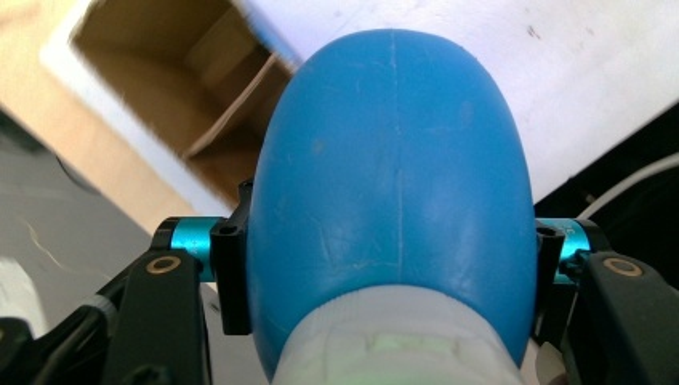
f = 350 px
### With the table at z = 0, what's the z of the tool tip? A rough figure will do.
approximately 29 cm

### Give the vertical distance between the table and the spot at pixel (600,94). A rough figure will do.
approximately 0 cm

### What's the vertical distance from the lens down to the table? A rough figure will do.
approximately 40 cm

